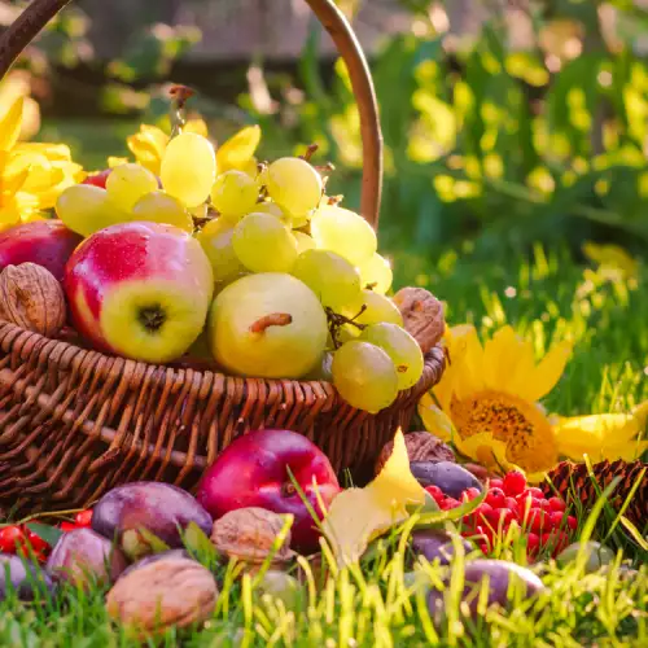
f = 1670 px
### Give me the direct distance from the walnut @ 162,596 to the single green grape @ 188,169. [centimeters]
about 23.6 cm

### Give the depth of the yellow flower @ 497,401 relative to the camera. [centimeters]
about 85.2 cm

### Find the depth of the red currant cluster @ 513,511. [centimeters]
about 70.1 cm

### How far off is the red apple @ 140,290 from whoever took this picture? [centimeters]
about 72.2 cm

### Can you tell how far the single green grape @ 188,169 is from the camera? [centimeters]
about 77.0 cm

